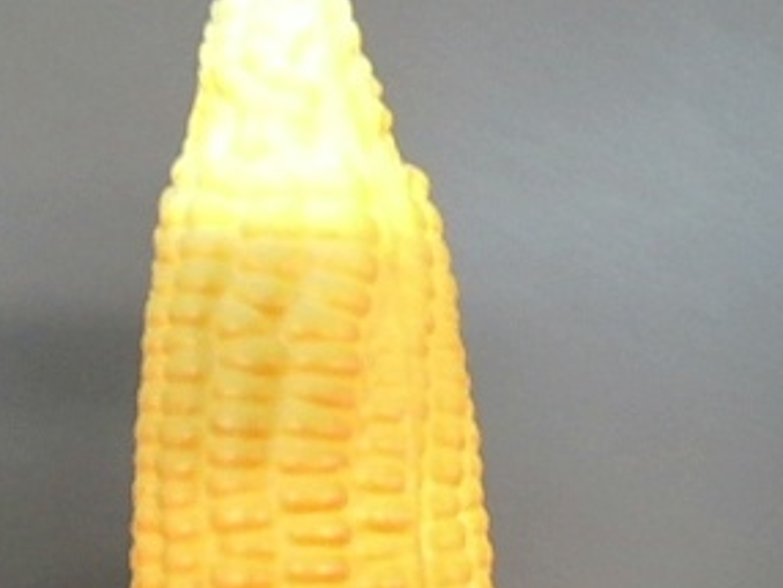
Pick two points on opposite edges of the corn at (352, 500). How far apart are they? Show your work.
Actual size ~ 4.9 cm
Edges: (135, 500), (480, 500)
Apparent size = 480 - 135 = 345 px
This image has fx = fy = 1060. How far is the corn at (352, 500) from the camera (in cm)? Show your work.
Distance = focal length * actual size / apparent size = 1060 * 4.9 / 345 = 15.1 cm
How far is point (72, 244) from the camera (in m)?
0.336
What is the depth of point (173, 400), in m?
0.146
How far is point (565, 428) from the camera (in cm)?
34.3
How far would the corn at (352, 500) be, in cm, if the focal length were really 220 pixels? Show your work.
Distance = focal length * actual size / apparent size = 220 * 4.9 / 345 = 3.1 cm
